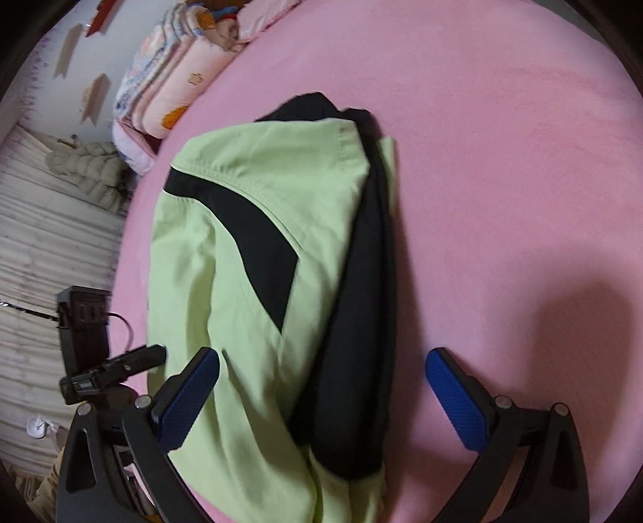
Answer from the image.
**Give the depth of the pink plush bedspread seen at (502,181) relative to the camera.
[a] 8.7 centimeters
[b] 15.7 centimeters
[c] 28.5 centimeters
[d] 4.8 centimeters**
[a]

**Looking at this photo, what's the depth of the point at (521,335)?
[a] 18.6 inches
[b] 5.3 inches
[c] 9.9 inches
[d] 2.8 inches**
[d]

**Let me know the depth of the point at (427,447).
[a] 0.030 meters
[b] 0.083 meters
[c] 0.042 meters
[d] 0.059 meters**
[b]

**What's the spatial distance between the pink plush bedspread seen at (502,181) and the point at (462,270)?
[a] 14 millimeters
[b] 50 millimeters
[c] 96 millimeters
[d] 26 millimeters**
[b]

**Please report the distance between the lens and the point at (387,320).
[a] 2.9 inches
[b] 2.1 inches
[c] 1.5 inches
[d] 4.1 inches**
[d]

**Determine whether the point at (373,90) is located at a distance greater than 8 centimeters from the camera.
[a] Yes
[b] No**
[a]

